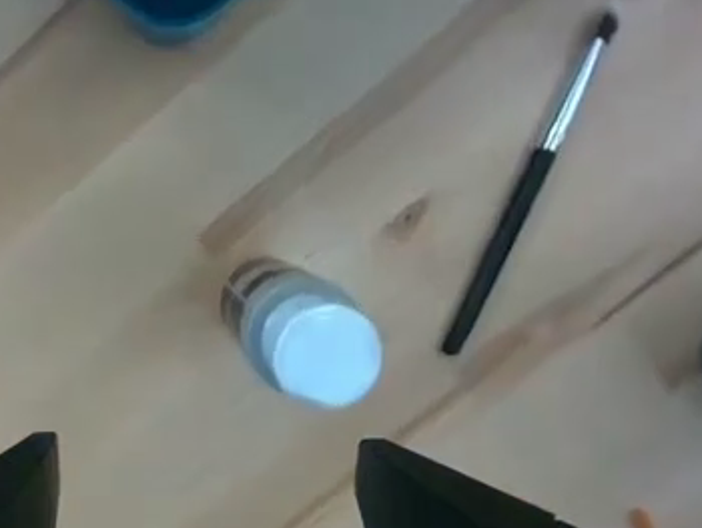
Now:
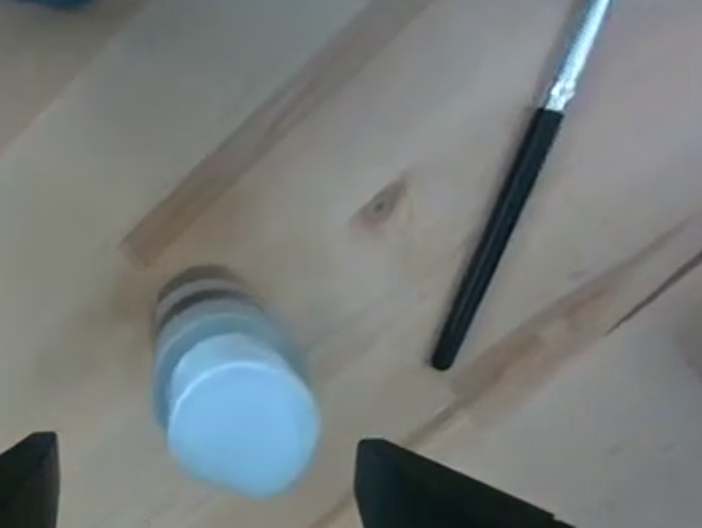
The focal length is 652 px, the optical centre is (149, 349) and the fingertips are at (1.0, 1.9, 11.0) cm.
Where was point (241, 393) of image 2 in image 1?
[327, 333]
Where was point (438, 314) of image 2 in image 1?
[450, 309]
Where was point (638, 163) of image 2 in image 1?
[615, 195]
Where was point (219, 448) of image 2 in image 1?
[308, 374]
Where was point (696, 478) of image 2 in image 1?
[652, 460]
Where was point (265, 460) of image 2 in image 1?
[338, 386]
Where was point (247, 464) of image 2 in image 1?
[326, 389]
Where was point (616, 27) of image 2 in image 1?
[602, 84]
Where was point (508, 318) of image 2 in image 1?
[506, 315]
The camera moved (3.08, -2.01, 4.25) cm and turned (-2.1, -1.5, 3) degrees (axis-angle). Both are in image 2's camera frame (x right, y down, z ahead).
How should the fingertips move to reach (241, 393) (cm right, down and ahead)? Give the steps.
In image 1: (327, 333)
Lens distortion: small
Without the rotation = (327, 333) rotated by (2.1, 1.5, -3) degrees = (344, 299)
Shift in x = 344 - 241 = 103 px
Pixels from centre = 344 - 149 = 195 px
Depth = (focal length * move right - pixels from centre * move ahead) / shift = (652 * 3.08 - 195 * 4.25) / 103 = (2008.16 - 828.75) / 103 = 1179.41 / 103 = 11.5 cm
Right of the camera = (x - centre x) * depth / focal length = (241 - 149) * 11.5 / 652 = 1.6 cm
Down from the camera = (y - centre y) * depth / focal length = (393 - 349) * 11.5 / 652 = 0.8 cm
From the fingertips = (right, down, depth) - fingertips = (1.6, 0.8, 11.5) - (1.0, 1.9, 11.0) = (0.6, -1.1, 0.5) cm
Would closing now pinch that exact spot? maybe
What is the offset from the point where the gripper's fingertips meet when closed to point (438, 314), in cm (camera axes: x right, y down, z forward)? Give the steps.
In image 1: (450, 309)
Lens distortion: small
Without the rotation = (450, 309) rotated by (2.1, 1.5, -3) degrees = (469, 268)
Shift in y = 268 - 314 = -46 px
Pixels from centre = 268 - 349 = -81 px
Depth = (focal length * move down - pixels from centre * move ahead) / shift = (652 * (-2.01) - (-81) * 4.25) / (-46) = (-1310.52 - (-344.25)) / (-46) = -966.27 / (-46) = 21.0 cm
Right of the camera = (x - centre x) * depth / focal length = (438 - 149) * 21.0 / 652 = 9.3 cm
Down from the camera = (y - centre y) * depth / focal length = (314 - 349) * 21.0 / 652 = -1.1 cm
From the fingertips = (right, down, depth) - fingertips = (9.3, -1.1, 21.0) - (1.0, 1.9, 11.0) = (8.3, -3.0, 10.0) cm
Would closing now pinch that exact spot? no
